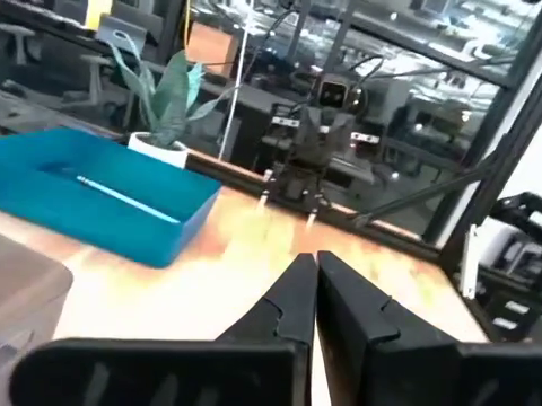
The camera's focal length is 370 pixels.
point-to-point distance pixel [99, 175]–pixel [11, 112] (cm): 299.5
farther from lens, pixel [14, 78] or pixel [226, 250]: pixel [14, 78]
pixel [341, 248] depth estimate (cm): 68.2
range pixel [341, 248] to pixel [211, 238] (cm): 26.1
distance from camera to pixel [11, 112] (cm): 291.5
